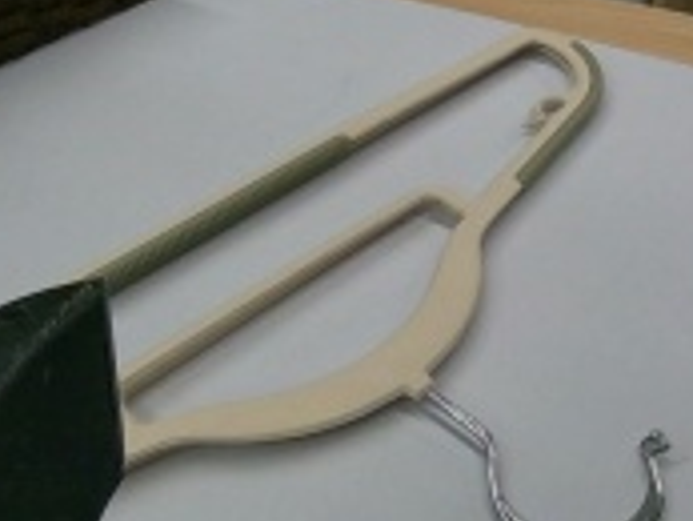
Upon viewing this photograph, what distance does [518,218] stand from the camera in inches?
13.18

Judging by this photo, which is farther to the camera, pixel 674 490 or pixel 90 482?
pixel 674 490

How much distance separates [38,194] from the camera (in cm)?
38.9

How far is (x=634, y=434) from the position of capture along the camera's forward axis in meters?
0.250

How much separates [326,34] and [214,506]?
30.8 cm

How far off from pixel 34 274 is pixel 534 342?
0.194 meters

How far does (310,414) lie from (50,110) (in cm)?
26.0

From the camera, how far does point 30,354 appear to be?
0.080 meters

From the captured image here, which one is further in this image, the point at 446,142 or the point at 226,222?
the point at 446,142

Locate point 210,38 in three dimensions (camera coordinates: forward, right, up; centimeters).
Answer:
(49.7, -7.6, 12.5)

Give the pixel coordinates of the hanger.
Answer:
(338, 310)

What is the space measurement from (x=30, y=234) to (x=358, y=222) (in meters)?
0.137

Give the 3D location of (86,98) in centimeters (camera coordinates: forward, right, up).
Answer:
(45.7, -13.3, 8.3)

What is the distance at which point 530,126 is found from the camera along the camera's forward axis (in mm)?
385

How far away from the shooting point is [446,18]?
48.5cm

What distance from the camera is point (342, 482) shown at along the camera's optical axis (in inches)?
9.87

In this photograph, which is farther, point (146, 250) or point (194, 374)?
point (146, 250)

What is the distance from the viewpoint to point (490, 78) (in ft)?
1.390
